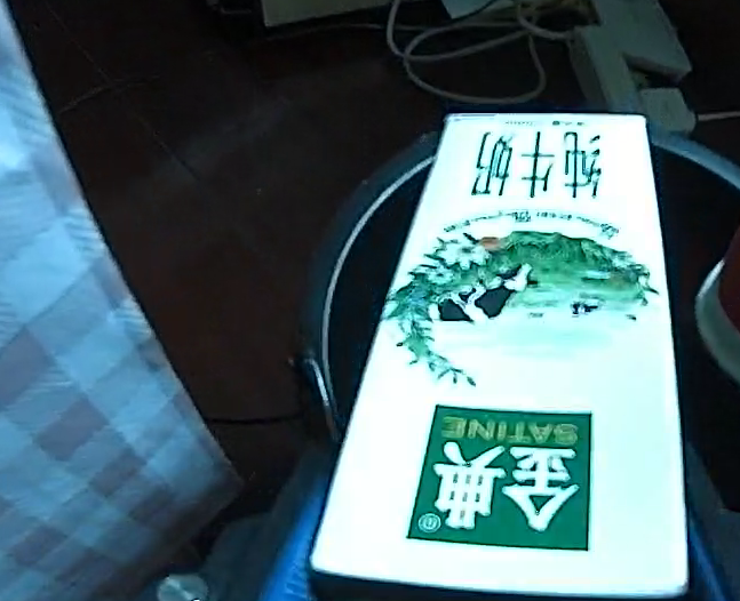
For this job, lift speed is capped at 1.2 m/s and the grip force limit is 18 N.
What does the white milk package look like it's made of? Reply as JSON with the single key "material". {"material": "cardboard"}
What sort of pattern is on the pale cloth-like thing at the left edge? A checked pattern
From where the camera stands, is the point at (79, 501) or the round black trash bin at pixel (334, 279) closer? the point at (79, 501)
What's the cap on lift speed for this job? 1.2 m/s
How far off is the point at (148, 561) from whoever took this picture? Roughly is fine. ~9 inches
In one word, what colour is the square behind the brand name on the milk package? Green
